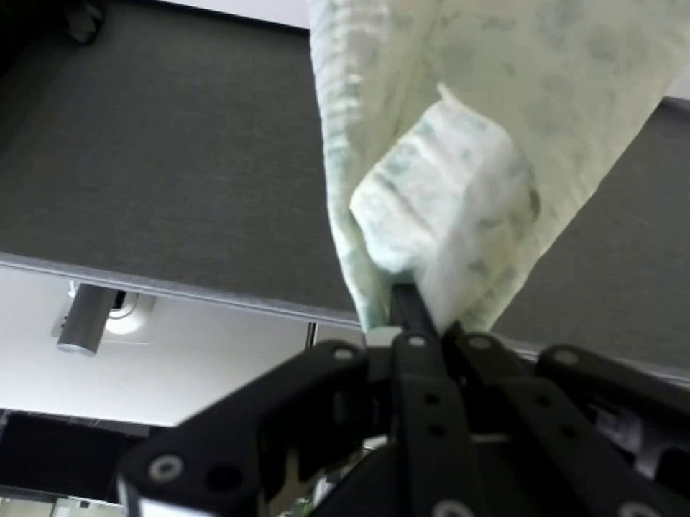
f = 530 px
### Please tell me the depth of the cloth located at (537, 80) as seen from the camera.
That's 20.0 cm.

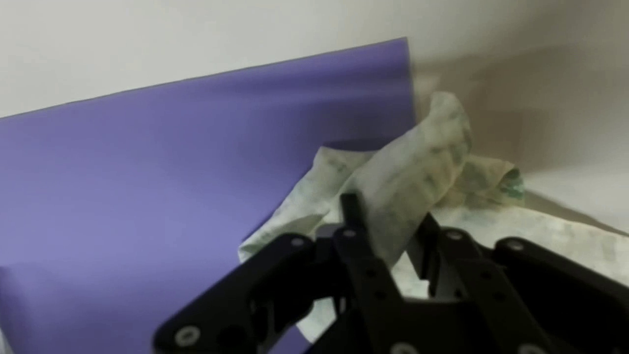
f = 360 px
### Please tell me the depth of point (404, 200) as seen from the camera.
That's 14.9 cm.

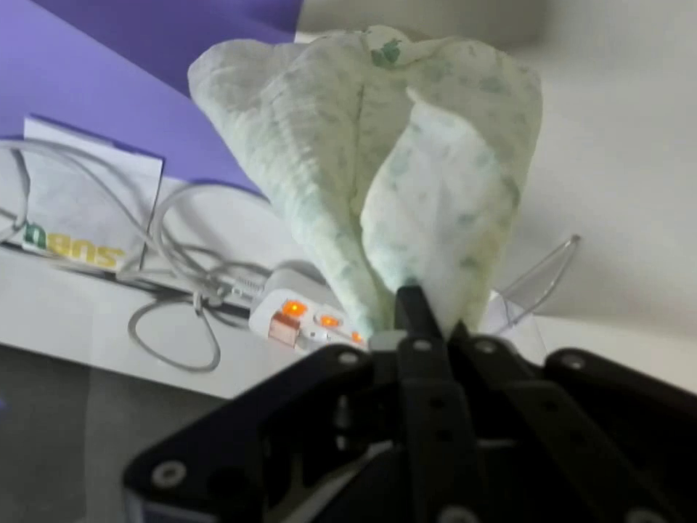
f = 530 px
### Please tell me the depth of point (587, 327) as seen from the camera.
That's 65.3 cm.

